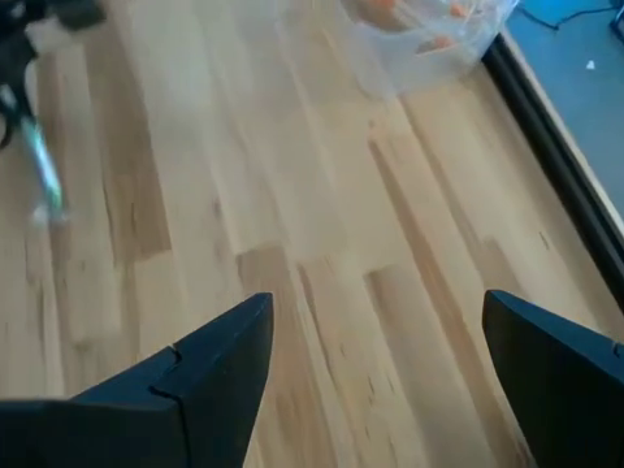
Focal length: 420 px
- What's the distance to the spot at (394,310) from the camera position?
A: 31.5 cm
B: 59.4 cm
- A
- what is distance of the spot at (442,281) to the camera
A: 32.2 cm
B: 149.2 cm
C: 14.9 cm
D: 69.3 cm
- A
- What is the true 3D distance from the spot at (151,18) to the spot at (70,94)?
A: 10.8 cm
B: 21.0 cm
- A
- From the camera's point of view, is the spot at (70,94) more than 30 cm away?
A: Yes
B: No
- A
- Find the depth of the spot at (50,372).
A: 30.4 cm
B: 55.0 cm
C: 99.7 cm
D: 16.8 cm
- A
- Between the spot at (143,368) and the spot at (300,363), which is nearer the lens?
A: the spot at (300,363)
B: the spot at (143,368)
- B
